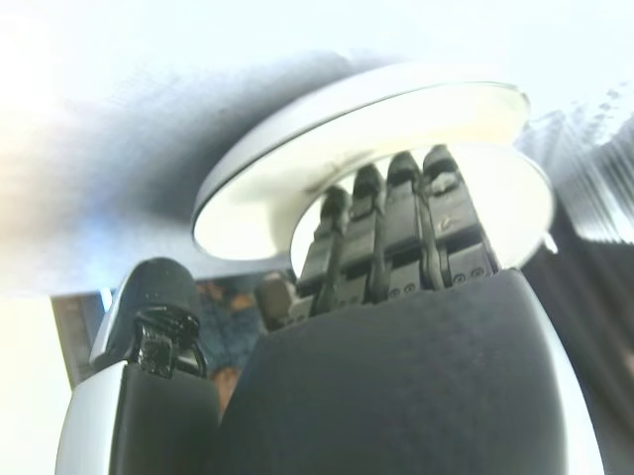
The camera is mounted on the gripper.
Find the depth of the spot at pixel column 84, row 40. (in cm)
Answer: roughly 8.6cm
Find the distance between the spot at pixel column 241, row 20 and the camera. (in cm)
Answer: roughly 9.8cm
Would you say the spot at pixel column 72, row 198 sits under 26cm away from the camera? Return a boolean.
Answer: true
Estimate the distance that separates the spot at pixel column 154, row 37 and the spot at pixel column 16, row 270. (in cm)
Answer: roughly 19.5cm
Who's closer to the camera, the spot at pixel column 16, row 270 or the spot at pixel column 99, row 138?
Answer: the spot at pixel column 99, row 138
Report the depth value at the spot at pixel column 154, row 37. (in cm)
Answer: roughly 9.3cm
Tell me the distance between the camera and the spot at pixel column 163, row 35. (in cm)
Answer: roughly 9.3cm
